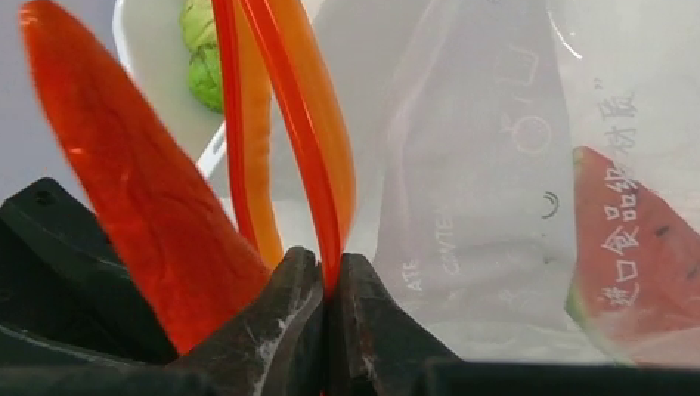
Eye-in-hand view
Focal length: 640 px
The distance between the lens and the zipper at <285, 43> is 11.6 cm.
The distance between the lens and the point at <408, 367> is 8.2 cm.
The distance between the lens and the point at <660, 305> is 31.3 cm.
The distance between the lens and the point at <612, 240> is 32.7 cm.
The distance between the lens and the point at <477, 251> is 35.1 cm.
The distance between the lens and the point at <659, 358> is 30.6 cm.
